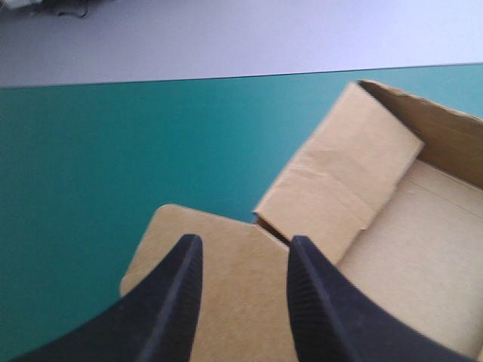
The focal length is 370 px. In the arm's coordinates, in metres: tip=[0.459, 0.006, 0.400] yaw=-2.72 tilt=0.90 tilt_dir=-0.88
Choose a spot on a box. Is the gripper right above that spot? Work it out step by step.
Box: pixel (418, 177)
Going straight down, the gripper lands at: (335, 334)
Offset right in the image ≈ 0.111 m
Offset up in the image ≈ 0.166 m
Image right, in the arm's axes = (cos(yaw), sin(yaw)) = (cos(-2.72), sin(-2.72)) = (-0.912, -0.409)
Image up, in the arm's axes = (-sin(yaw), cos(yaw)) = (0.409, -0.912)
Move = offset right · image right + offset up · image up = 0.111 · (-0.912, -0.409) + 0.166 · (0.409, -0.912) = (-0.033, -0.197) m
New position = tip + move = (0.459, 0.006) + (-0.033, -0.197) = (0.426, -0.191) m
Distance to move = √((-0.033)² + (-0.197)²) = 0.200 m
Lined up (within 0.02 m)? 0.200 ≥ 0.02, so no
